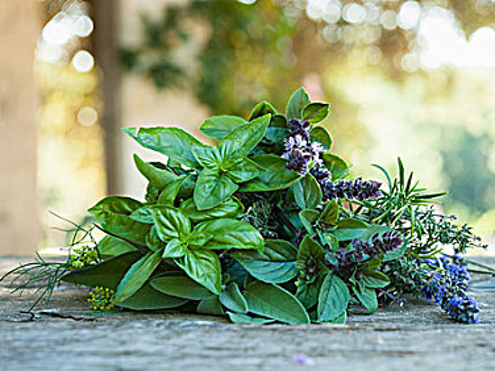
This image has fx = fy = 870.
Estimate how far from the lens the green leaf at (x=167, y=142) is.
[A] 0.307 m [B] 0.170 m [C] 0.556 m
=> C
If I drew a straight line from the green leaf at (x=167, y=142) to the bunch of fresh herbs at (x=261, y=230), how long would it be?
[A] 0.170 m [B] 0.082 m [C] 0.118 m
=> B
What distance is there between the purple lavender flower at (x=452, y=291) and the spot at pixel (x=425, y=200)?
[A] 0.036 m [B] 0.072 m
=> B
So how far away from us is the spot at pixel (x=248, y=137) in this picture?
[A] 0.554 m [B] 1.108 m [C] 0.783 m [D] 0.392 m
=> A
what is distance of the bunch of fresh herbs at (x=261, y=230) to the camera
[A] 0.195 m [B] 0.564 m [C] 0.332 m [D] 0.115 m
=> B
